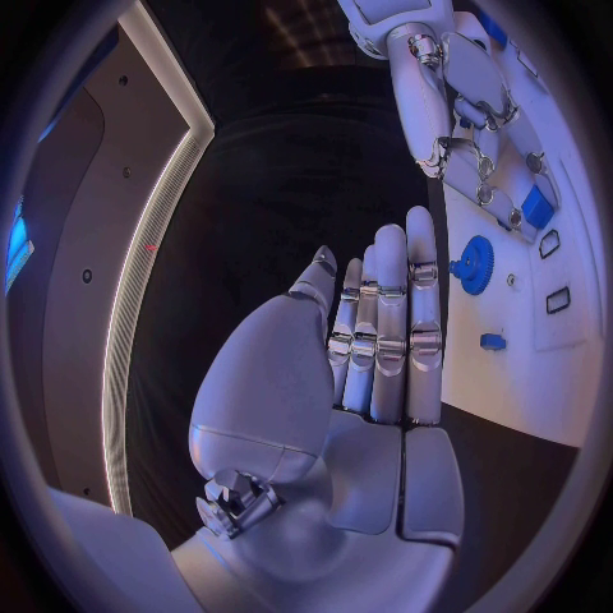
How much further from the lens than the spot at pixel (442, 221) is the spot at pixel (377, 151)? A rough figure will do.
48 centimetres
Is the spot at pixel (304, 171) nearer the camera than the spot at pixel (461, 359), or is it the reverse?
the spot at pixel (461, 359)
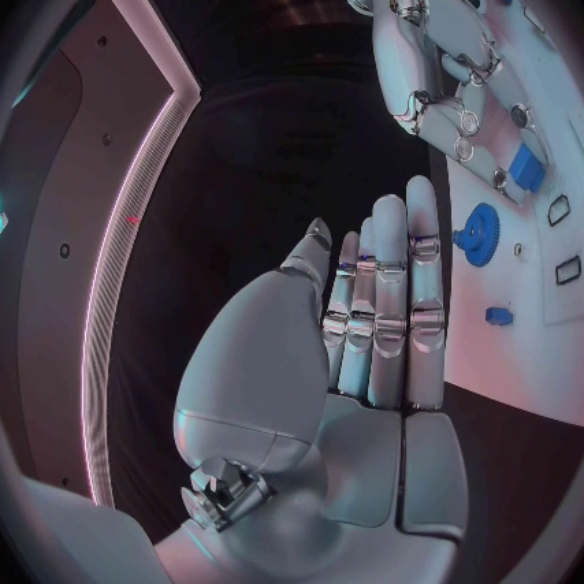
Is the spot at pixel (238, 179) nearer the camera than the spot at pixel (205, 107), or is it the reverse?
the spot at pixel (238, 179)
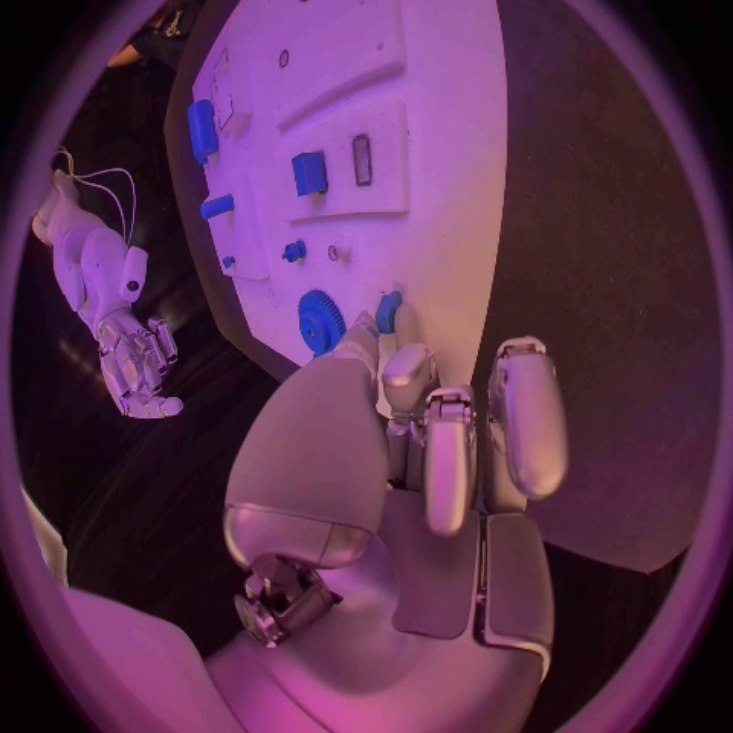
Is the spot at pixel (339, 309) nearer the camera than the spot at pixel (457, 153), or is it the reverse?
the spot at pixel (457, 153)
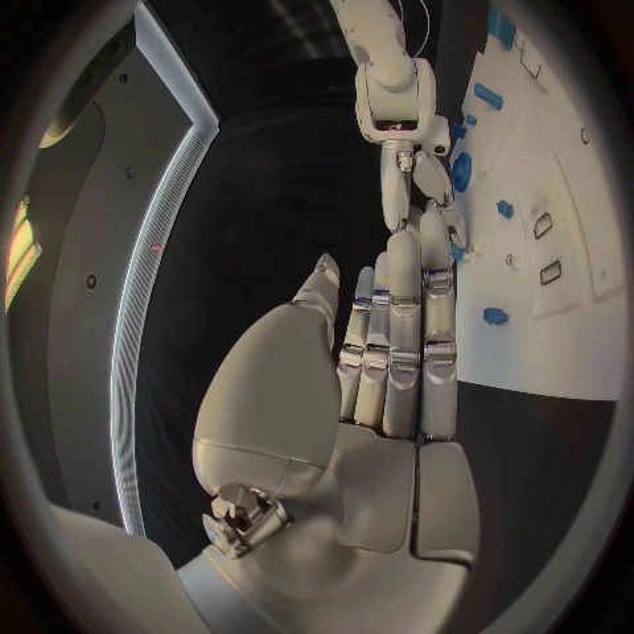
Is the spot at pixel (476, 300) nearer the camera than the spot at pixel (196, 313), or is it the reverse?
the spot at pixel (476, 300)
